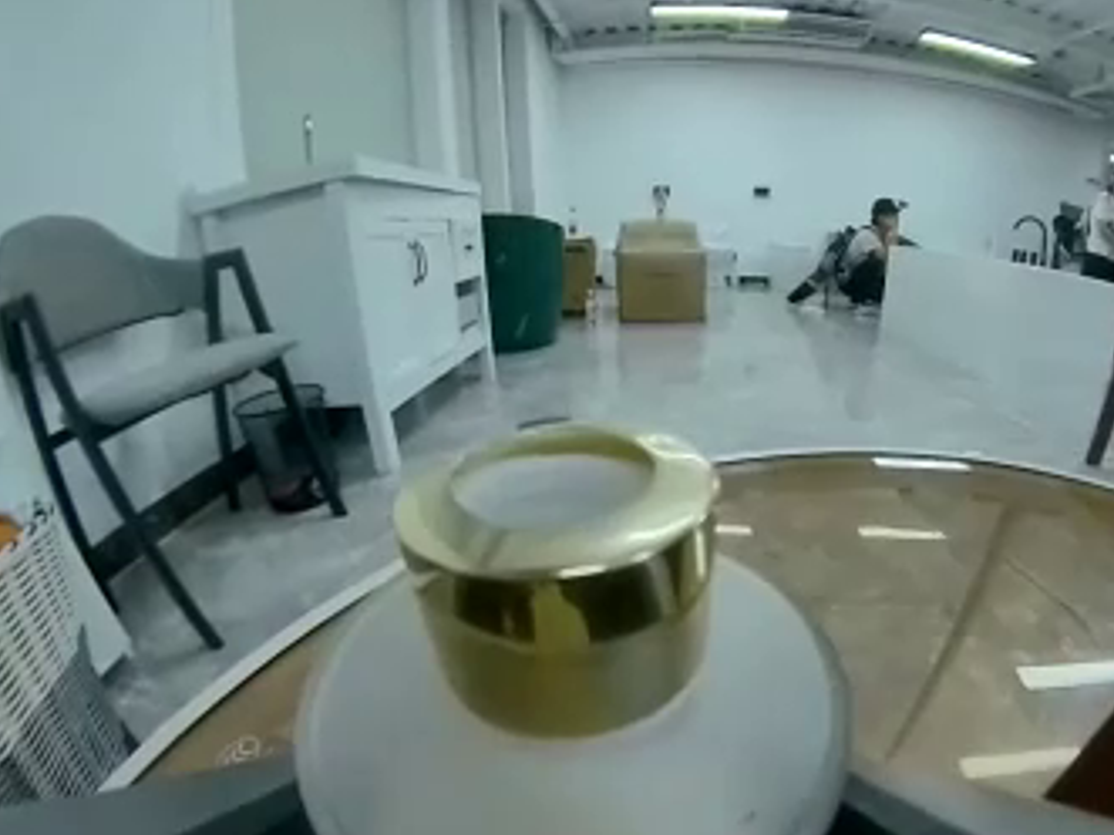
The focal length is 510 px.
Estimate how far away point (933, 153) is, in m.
4.29
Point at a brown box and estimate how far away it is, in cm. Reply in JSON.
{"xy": [661, 257], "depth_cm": 307.1}
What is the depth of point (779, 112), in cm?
440.6
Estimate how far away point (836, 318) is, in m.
3.48
